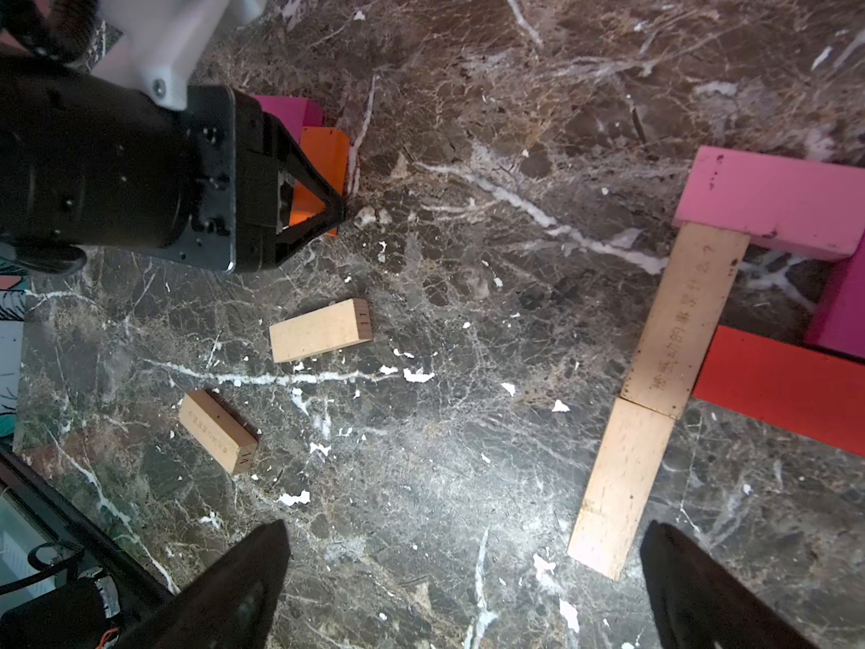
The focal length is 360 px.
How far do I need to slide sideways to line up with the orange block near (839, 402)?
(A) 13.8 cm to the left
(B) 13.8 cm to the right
(B) 13.8 cm to the right
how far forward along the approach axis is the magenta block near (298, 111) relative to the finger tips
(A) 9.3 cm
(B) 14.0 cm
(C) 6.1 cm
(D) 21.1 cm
(D) 21.1 cm
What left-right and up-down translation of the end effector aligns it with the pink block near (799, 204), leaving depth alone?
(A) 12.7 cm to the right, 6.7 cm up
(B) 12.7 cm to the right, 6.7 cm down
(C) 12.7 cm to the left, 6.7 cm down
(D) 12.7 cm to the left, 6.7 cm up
(A) 12.7 cm to the right, 6.7 cm up
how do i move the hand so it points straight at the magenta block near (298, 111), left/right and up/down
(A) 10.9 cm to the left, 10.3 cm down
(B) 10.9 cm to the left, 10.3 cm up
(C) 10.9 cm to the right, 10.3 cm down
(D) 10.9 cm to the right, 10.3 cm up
(B) 10.9 cm to the left, 10.3 cm up
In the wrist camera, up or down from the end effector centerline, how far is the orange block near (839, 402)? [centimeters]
0.8 cm up
